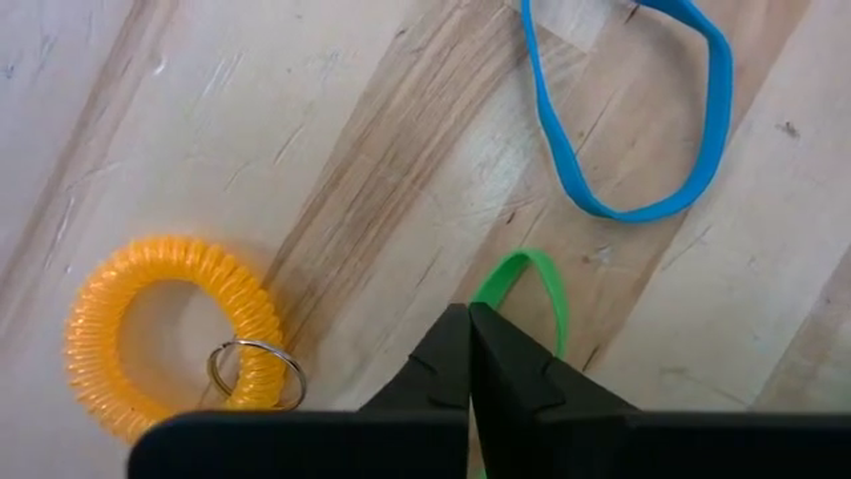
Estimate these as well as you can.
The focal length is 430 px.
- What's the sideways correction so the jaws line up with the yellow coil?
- left: 0.073 metres
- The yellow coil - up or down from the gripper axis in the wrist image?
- up
